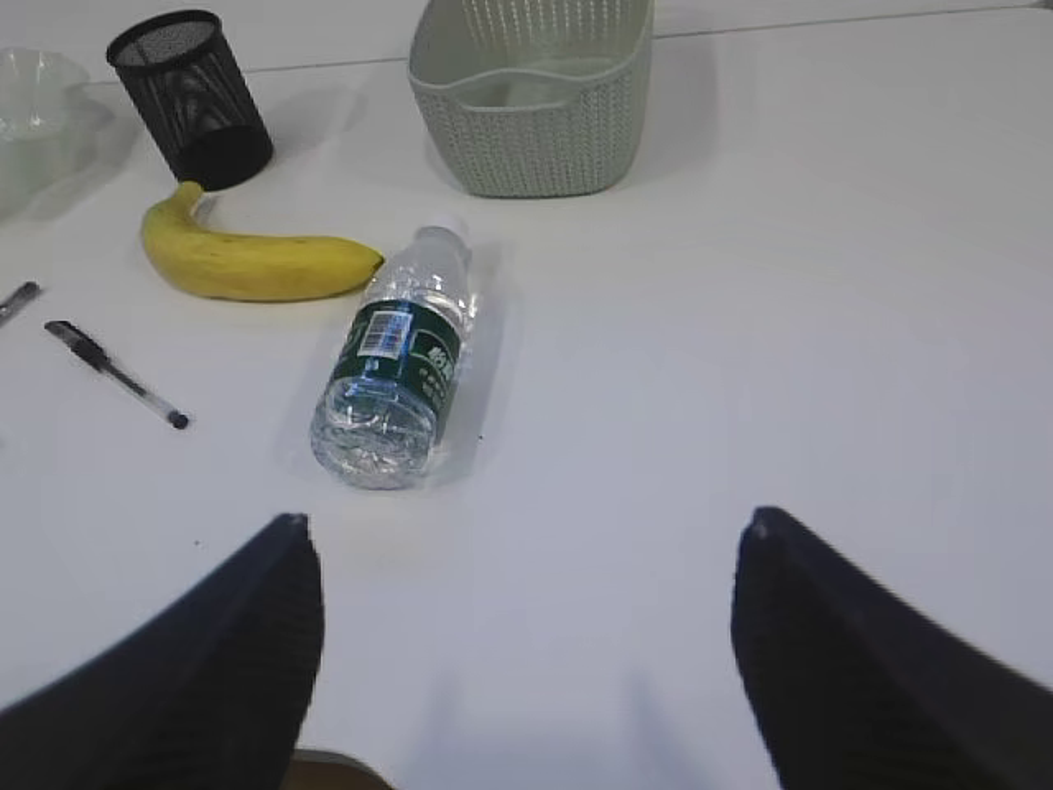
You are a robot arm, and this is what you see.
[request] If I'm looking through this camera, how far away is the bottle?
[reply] around 38.7 cm
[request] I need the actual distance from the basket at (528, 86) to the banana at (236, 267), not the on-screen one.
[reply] around 23.0 cm
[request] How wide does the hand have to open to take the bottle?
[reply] around 5.8 cm
